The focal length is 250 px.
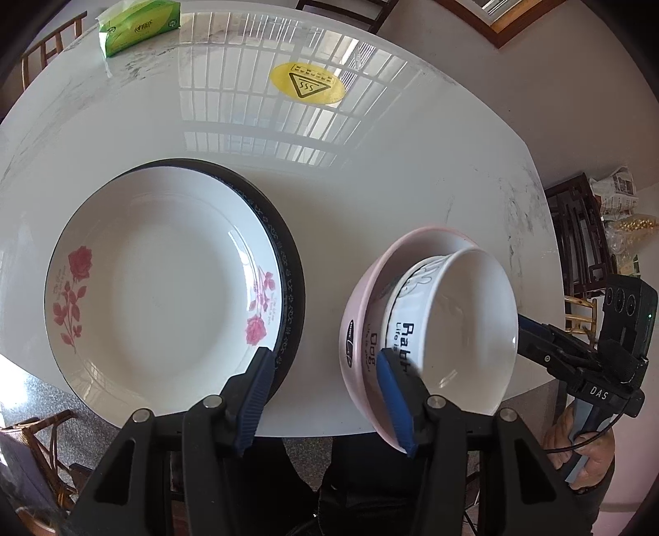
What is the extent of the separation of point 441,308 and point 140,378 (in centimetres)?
20.7

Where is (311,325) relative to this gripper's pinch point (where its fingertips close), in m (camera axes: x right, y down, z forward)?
(-0.010, -0.005, 0.055)

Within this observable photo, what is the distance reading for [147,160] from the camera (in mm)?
157

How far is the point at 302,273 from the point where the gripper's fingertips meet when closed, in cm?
5.5

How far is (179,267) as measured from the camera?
14.7 centimetres

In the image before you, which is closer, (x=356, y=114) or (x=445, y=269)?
(x=445, y=269)

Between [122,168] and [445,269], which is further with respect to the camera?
[122,168]

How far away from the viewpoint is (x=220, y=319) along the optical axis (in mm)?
152

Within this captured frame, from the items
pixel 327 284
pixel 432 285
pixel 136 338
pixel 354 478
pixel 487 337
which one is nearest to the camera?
pixel 432 285

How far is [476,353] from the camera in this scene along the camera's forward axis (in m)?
0.15

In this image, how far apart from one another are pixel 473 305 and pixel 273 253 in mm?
137

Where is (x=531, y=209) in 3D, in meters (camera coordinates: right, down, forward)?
(0.450, -0.164, 0.393)

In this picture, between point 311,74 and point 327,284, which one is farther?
point 311,74

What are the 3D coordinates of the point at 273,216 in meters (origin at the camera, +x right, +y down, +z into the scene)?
(-0.034, -0.045, 0.160)

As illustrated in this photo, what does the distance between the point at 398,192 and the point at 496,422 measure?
23.1cm

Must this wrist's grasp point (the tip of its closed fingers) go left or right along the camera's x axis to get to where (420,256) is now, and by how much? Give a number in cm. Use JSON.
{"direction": "right", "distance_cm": 6.1}

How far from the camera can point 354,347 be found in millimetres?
111

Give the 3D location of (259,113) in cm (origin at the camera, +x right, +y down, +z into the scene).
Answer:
(-6.5, -16.9, 20.1)

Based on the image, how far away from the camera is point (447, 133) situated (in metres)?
0.31

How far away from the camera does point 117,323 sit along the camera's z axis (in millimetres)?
126

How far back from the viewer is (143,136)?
15.7 centimetres

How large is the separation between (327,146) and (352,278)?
132 millimetres

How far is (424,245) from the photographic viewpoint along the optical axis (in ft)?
0.48

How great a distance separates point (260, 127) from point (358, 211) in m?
0.12

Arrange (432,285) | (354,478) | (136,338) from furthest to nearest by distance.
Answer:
1. (354,478)
2. (136,338)
3. (432,285)

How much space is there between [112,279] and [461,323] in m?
0.24

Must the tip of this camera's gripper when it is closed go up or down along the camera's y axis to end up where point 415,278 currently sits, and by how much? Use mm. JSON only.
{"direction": "up", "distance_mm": 38}
